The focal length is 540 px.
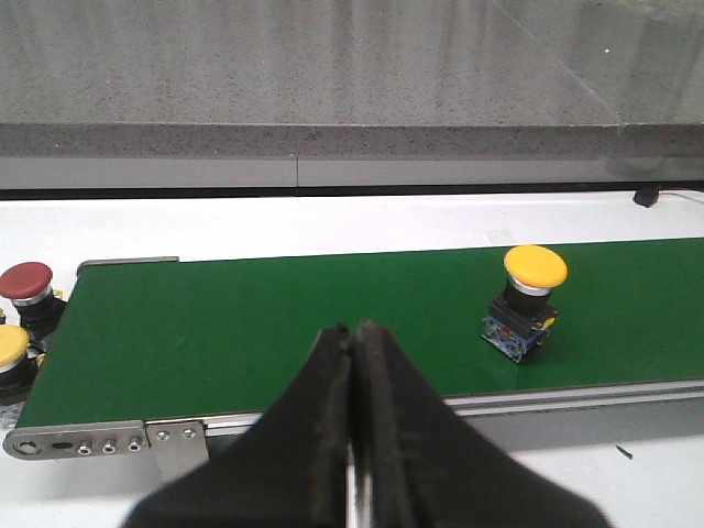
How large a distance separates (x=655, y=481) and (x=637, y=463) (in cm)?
1.5

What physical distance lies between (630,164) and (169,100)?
553 mm

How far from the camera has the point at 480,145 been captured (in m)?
0.611

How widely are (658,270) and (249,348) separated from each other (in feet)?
1.105

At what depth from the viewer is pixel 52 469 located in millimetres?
370

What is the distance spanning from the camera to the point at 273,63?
0.716m

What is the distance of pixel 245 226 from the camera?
0.592m

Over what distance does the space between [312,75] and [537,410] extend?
0.494 meters

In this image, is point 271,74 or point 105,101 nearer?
point 105,101

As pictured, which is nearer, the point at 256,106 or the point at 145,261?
the point at 145,261

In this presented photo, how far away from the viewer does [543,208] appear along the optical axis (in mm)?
641

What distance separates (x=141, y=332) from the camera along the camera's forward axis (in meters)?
0.379

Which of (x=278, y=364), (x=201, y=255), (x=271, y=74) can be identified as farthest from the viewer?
(x=271, y=74)

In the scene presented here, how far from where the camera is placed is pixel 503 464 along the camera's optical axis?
6.8 centimetres

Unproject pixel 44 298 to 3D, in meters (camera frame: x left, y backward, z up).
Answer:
(0.236, -0.416, -0.045)

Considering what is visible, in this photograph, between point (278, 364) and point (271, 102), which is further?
point (271, 102)

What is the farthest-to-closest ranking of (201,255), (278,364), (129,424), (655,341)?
(201,255) → (655,341) → (278,364) → (129,424)

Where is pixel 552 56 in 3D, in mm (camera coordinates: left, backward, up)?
(-290, -787, 265)

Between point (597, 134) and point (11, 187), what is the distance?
66.5 centimetres

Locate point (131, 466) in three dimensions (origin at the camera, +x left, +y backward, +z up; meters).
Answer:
(0.152, -0.373, -0.156)

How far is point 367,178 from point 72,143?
0.326 meters

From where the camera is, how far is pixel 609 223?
622 millimetres

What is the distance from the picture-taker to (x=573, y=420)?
16.29 inches
